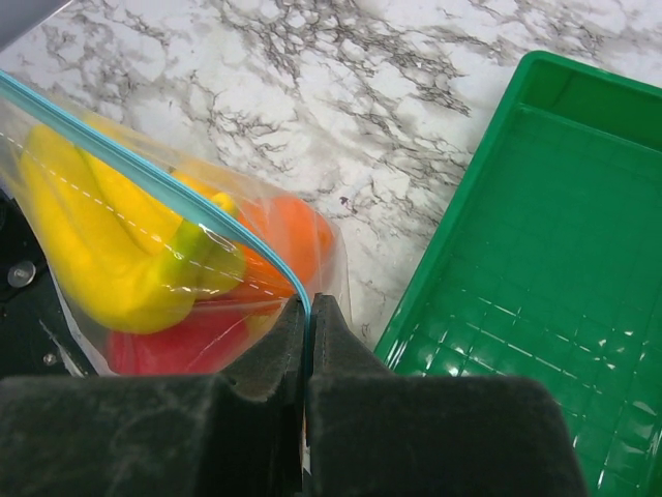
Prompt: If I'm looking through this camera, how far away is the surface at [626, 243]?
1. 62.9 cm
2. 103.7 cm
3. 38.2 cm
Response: 3. 38.2 cm

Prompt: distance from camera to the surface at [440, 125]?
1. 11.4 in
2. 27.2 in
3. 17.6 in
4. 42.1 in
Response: 3. 17.6 in

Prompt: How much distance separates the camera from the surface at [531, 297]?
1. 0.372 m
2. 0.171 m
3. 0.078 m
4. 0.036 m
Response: 1. 0.372 m

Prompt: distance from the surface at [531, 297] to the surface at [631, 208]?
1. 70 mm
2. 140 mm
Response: 2. 140 mm

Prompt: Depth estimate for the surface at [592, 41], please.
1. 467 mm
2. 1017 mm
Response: 1. 467 mm

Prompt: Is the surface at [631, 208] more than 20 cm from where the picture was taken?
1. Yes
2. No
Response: 1. Yes

